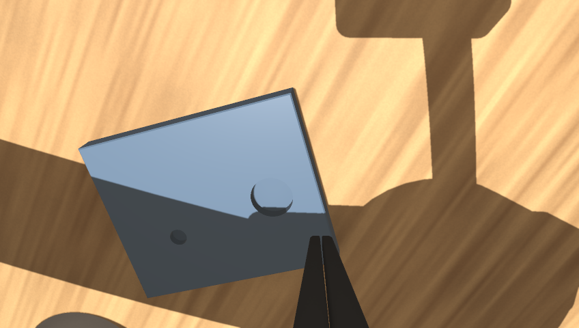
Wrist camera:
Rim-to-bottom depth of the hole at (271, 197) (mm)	5
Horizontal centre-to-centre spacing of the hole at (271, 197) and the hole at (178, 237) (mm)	44
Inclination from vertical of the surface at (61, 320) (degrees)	10
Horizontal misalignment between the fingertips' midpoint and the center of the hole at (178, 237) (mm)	60
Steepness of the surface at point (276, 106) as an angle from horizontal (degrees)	0
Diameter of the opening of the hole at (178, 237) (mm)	7
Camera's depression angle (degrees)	67
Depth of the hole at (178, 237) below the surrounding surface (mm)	3
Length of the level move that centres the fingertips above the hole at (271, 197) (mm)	21
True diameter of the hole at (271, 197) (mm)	17
